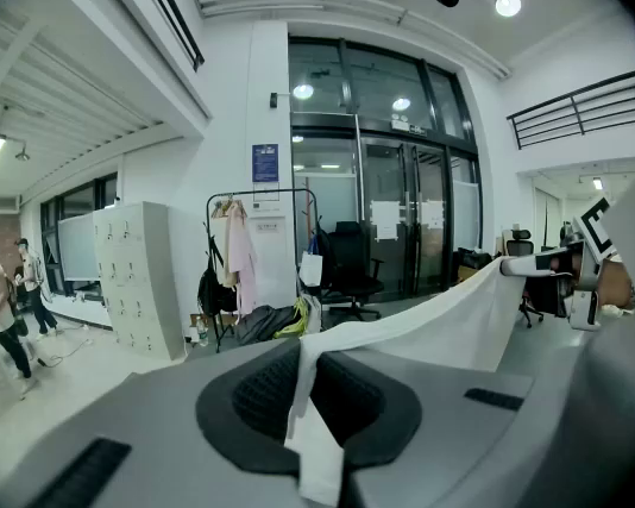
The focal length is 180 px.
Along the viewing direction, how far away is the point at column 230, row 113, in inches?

It's about 65.5 inches away.

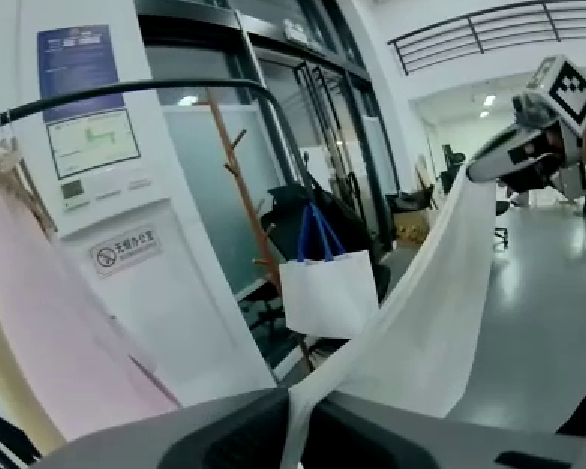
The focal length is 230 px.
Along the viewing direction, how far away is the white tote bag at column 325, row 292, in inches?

It's about 27.7 inches away.

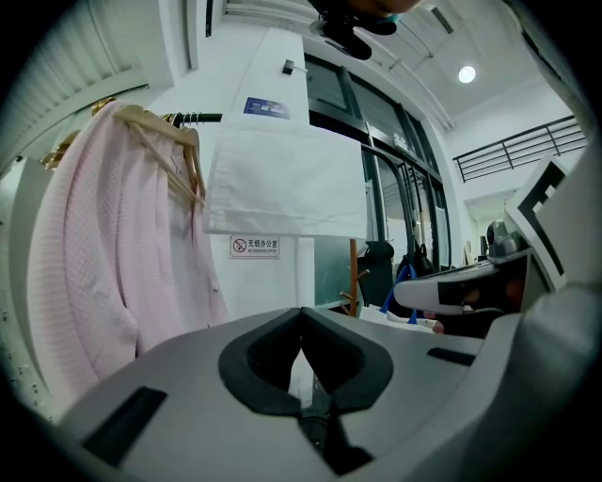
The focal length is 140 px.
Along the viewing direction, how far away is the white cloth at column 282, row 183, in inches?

It's about 12.6 inches away.

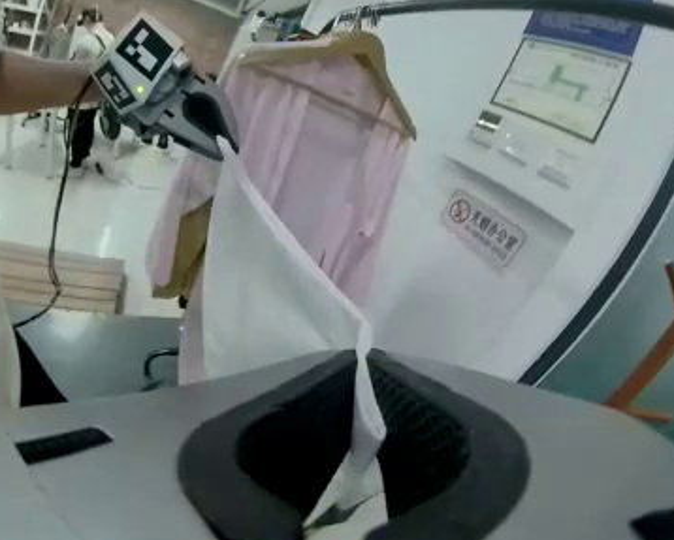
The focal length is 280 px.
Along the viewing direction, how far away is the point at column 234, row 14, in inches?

It's about 157.7 inches away.

